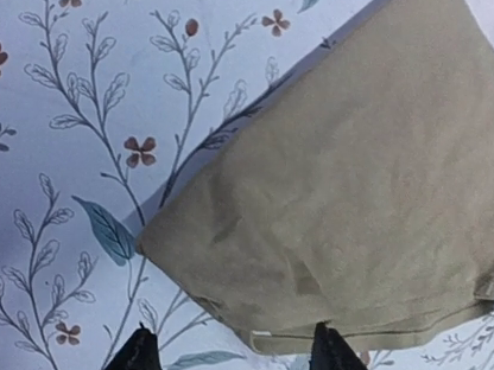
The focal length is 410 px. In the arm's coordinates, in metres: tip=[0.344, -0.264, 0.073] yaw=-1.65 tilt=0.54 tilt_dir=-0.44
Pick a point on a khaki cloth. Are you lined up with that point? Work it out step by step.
Khaki cloth: at (372, 208)
Going straight down, the gripper lands at: (202, 275)
Gap right in the picture ≈ 0.079 m
Gap up in the picture ≈ 0.025 m
Picture right, in the arm's axes = (cos(yaw), sin(yaw)) = (cos(-1.65), sin(-1.65)) = (-0.079, -0.997)
Picture up, in the arm's axes = (-sin(yaw), cos(yaw)) = (0.997, -0.079)
Move = gap right × picture right + gap up × picture up = 0.079 × (-0.079, -0.997) + 0.025 × (0.997, -0.079) = (0.019, -0.081) m
Target = tip + move = (0.344, -0.264) + (0.019, -0.081) = (0.363, -0.345) m
Distance to move = √(0.019² + (-0.081)²) = 0.083 m
Lined up (within 0.02 m)? 0.083 ≥ 0.02, so no
